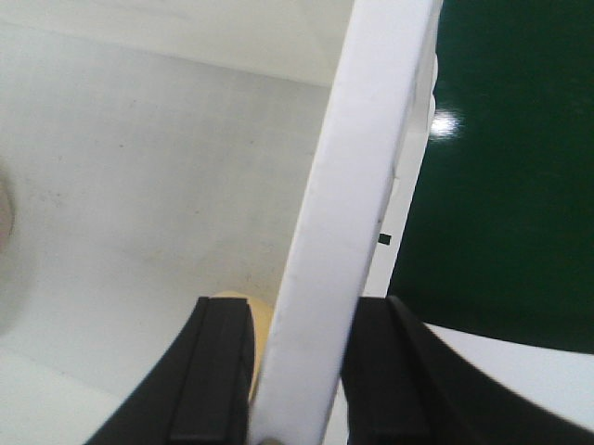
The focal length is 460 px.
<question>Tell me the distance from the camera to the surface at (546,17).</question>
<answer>About 0.354 m.</answer>
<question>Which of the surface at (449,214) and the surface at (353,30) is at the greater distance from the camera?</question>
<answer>The surface at (449,214).</answer>
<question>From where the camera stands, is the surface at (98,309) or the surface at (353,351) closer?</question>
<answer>The surface at (353,351).</answer>
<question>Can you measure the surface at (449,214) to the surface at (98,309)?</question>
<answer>About 0.285 m.</answer>
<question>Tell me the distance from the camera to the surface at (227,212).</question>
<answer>About 0.343 m.</answer>
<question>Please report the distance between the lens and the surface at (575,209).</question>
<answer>About 0.343 m.</answer>
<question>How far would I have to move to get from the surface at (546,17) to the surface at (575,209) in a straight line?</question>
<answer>About 0.150 m.</answer>
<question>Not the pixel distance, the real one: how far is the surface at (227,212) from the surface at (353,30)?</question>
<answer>About 0.263 m.</answer>
